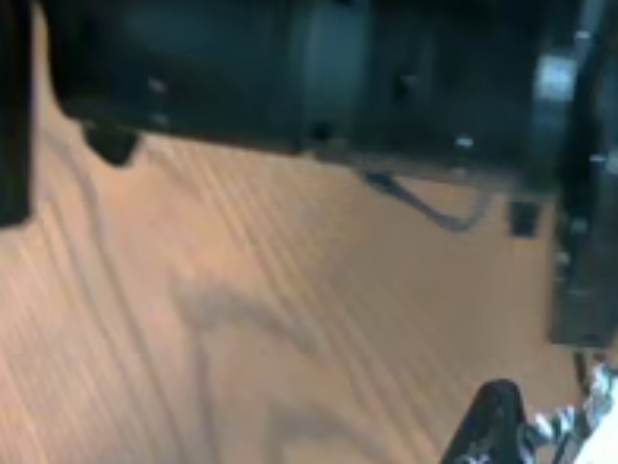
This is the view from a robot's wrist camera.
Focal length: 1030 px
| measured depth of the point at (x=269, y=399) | 50.8 centimetres. |
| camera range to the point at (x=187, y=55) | 19.9 centimetres. |
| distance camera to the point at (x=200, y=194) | 60.2 centimetres. |
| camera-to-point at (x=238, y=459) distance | 50.6 centimetres. |
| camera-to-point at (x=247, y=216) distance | 57.0 centimetres. |
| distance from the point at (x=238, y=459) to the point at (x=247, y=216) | 12.9 centimetres. |
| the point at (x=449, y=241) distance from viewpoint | 47.4 centimetres. |
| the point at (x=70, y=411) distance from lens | 59.6 centimetres. |
